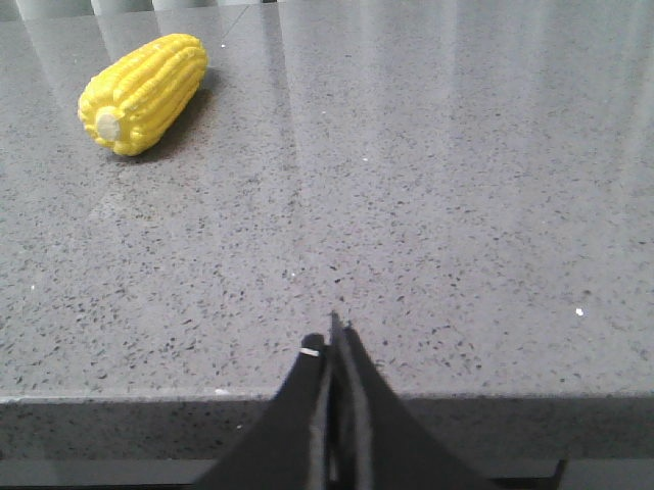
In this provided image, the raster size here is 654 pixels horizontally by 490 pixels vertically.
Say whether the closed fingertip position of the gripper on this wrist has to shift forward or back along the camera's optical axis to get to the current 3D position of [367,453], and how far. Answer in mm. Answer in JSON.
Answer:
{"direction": "back", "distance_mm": 48}

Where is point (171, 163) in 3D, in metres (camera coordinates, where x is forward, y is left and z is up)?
(0.313, 0.095, 0.043)

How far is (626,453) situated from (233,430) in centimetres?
13.3

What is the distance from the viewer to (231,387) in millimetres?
172

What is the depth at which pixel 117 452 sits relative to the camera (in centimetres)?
18.4

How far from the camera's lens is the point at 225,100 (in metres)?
0.396

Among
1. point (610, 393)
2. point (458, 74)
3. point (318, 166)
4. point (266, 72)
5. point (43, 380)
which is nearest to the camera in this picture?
point (610, 393)

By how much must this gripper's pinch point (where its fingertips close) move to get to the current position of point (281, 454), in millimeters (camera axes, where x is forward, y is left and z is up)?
(-48, 9, 2)

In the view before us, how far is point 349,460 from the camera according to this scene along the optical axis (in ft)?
0.226

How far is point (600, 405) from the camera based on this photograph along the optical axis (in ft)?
0.527

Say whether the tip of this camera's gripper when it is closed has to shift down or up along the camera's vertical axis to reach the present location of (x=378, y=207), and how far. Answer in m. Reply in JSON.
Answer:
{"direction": "up", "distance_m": 0.045}

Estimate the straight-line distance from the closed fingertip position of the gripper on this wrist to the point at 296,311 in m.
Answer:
0.084

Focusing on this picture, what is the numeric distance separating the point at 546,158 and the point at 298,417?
0.820 ft

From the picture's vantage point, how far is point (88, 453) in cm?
18.5

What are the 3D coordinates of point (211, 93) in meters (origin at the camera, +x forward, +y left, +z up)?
(0.412, 0.092, 0.114)

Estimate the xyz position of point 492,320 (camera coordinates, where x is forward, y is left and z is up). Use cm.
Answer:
(18.8, -6.2, -3.2)

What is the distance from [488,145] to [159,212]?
0.192 m

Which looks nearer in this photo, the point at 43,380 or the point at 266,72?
the point at 43,380

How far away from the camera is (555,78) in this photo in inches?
14.91

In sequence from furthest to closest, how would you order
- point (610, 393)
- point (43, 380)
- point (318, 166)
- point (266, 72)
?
point (266, 72) → point (318, 166) → point (43, 380) → point (610, 393)

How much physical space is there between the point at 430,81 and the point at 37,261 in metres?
0.299

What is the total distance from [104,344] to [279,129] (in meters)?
0.197

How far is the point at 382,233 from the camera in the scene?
237 mm

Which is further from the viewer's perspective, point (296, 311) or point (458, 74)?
point (458, 74)

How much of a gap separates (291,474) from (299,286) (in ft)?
0.485

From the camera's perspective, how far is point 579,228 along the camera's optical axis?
0.229 metres

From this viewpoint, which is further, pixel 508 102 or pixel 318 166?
pixel 508 102
